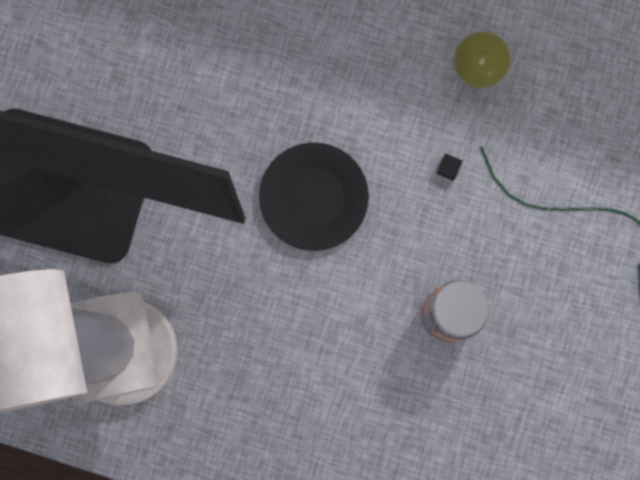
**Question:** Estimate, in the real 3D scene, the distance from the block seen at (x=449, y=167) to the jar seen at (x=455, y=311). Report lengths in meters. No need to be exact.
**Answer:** Approx. 0.2 meters.

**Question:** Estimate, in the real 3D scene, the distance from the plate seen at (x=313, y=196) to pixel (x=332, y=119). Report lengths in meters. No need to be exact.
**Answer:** Approx. 0.1 meters.

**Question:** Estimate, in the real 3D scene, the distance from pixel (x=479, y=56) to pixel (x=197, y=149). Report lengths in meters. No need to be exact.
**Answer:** Approx. 0.4 meters.

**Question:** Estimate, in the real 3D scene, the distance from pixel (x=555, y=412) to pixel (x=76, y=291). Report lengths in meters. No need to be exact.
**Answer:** Approx. 0.7 meters.

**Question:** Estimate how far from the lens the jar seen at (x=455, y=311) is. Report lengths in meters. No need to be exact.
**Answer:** Approx. 1.4 meters.

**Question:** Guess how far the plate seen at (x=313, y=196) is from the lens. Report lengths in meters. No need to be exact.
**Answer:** Approx. 1.6 meters.

